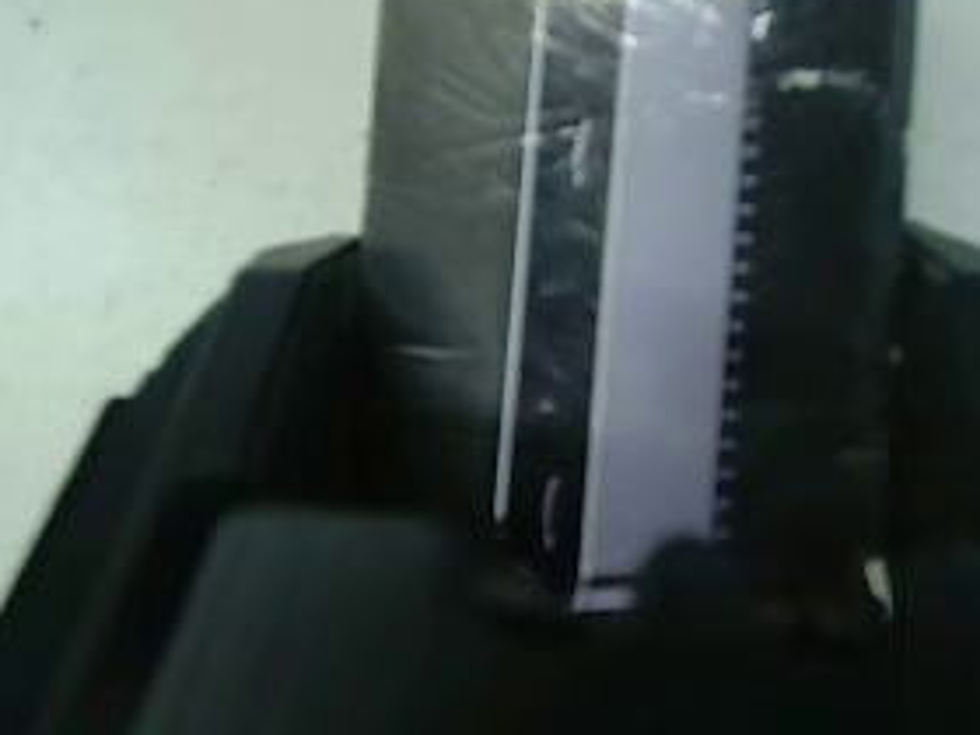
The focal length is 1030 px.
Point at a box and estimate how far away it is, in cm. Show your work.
Position in the image: (708, 369)
Endpoints: (377, 91), (904, 125)
Size in pixels = √((904 - 377)² + (125 - 91)²) = 528 px
Physical size ≈ 5.0 cm
Distance = focal length × physical size / size in pixels = 1030 × 5.0 / 528 = 9.8 cm
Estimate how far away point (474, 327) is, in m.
0.096
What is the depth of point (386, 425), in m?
0.098
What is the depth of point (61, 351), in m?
0.125
